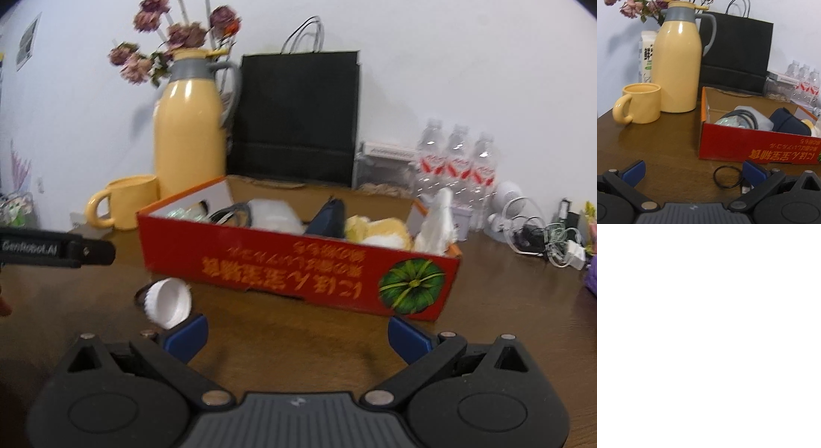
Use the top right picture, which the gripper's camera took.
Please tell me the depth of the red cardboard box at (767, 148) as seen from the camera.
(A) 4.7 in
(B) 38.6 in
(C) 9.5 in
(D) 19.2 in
(C)
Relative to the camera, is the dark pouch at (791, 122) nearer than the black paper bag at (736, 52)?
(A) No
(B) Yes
(B)
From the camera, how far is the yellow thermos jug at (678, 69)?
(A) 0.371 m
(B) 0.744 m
(A)
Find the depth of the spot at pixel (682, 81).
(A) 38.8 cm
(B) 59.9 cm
(A)
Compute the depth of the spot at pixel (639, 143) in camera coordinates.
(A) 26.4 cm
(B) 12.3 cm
(A)
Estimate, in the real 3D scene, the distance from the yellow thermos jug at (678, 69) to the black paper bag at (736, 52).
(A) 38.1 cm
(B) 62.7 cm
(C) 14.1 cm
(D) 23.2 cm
(D)
